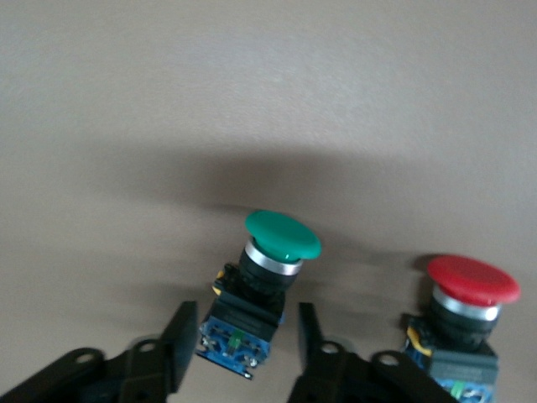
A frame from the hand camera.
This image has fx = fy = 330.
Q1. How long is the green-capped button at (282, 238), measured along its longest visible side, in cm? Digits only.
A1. 3.8

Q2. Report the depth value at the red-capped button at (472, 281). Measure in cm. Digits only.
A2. 15.0

